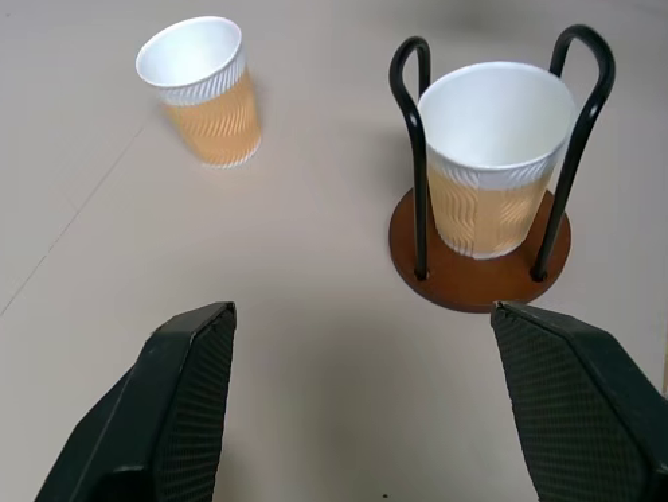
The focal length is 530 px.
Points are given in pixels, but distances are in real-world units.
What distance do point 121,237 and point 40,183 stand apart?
0.337ft

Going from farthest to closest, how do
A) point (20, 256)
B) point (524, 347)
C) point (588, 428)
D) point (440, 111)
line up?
point (20, 256)
point (440, 111)
point (524, 347)
point (588, 428)

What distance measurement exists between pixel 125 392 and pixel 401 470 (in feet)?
0.716

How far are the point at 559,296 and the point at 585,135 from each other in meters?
0.114

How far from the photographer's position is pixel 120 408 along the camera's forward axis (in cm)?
6.4

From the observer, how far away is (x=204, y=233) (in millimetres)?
364

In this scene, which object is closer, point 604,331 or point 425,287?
point 604,331

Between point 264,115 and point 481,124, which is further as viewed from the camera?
point 264,115

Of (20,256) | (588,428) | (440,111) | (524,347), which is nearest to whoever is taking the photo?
(588,428)

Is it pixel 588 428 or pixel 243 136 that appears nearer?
pixel 588 428

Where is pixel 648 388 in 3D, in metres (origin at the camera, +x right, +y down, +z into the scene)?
(0.040, 0.018, 0.068)

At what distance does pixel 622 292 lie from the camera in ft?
0.964

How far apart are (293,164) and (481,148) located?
14.7 centimetres

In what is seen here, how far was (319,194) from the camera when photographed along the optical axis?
0.368m

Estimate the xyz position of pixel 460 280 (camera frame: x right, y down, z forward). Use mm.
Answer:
(71, 17, 301)

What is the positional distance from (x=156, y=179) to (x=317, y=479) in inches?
9.93

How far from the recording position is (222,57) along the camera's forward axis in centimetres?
37.0

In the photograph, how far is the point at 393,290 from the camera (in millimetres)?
316

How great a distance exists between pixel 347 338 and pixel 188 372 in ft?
0.770

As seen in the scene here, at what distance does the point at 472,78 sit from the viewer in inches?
10.77

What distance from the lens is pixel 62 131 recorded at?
0.446 metres

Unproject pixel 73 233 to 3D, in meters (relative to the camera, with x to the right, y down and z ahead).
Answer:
(-0.191, -0.013, 0.378)

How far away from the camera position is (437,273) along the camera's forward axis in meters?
0.305
